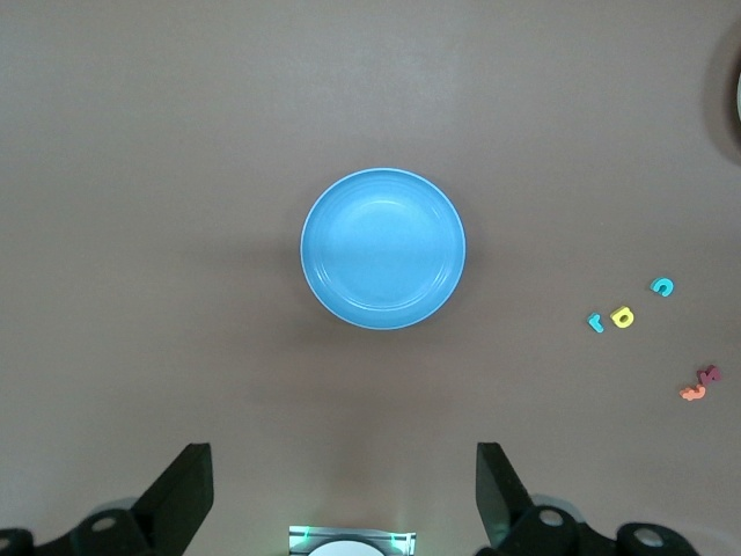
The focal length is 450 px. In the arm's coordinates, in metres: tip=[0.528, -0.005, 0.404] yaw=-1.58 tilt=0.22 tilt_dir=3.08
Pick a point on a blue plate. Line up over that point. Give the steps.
Blue plate: pixel (382, 238)
Spot straight below the gripper: (368, 232)
Error right in the image ≈ 0.017 m
Error up in the image ≈ -0.007 m
Image right, in the arm's axes = (cos(yaw), sin(yaw)) = (cos(-1.58), sin(-1.58)) = (-0.009, -1.000)
Image up, in the arm's axes = (-sin(yaw), cos(yaw)) = (1.000, -0.009)
Move = error right × image right + error up × image up = 0.017 × (-0.009, -1.000) + (-0.007) × (1.000, -0.009) = (-0.007, -0.017) m
Target = tip + move = (0.528, -0.005) + (-0.007, -0.017) = (0.521, -0.022) m
Length of the move = √((-0.007)² + (-0.017)²) = 0.018 m
Lined up before the move (within 0.02 m)? 0.018 < 0.02, so yes
